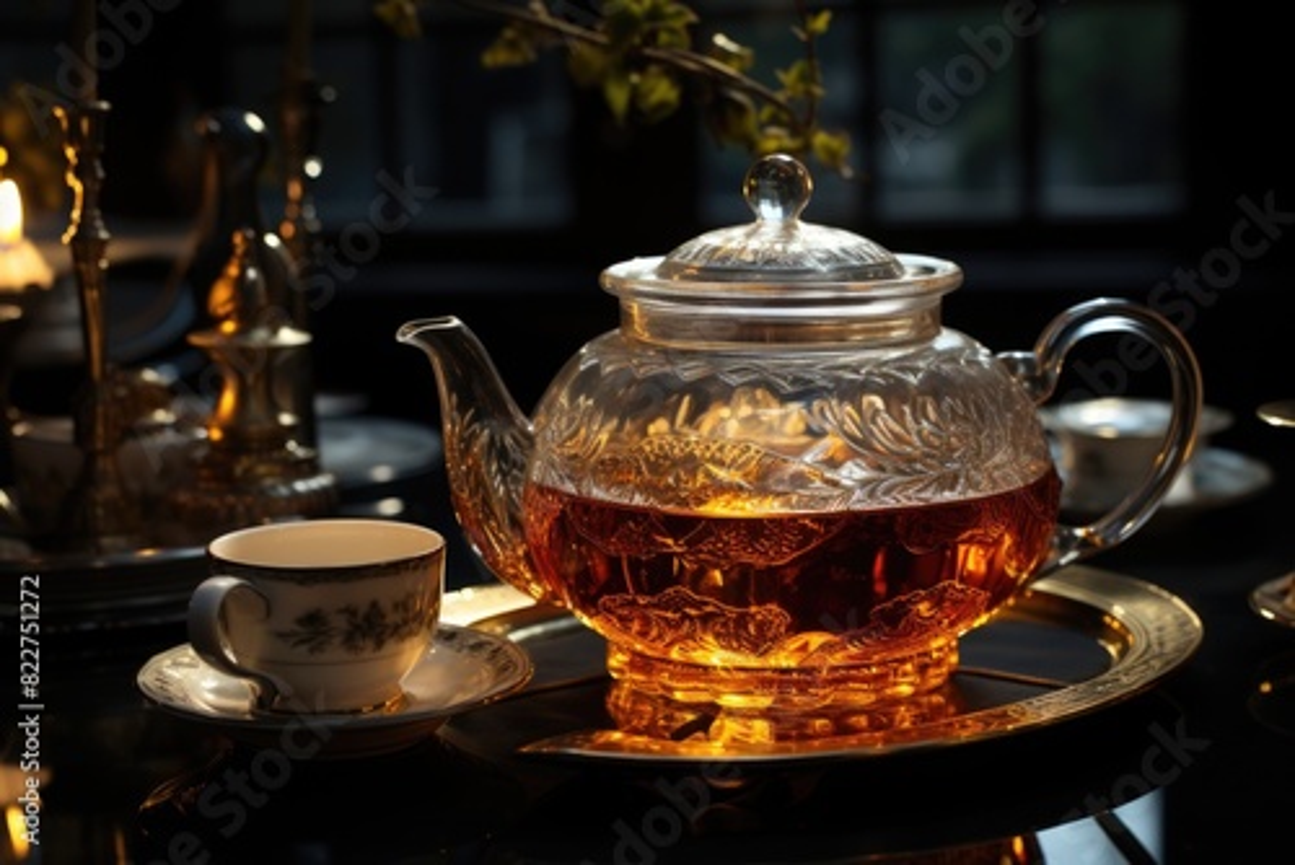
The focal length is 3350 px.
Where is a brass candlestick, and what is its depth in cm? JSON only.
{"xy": [97, 400], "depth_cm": 131.6}
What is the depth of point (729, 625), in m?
1.107
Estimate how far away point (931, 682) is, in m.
1.152
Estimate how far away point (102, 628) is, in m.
1.272
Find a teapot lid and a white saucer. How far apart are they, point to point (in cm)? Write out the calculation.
Teapot lid: at (780, 255), depth ≈ 112.9 cm
White saucer: at (343, 734), depth ≈ 108.5 cm
Gap in the image plane ≈ 21.3 cm
Depth gap = 112.9 − 108.5 = 4.4 cm
Total distance = √(gap in the image plane² + depth gap²) = √(21.3² + 4.4²) = 21.7 cm
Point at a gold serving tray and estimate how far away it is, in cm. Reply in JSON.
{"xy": [988, 692], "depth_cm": 116.1}
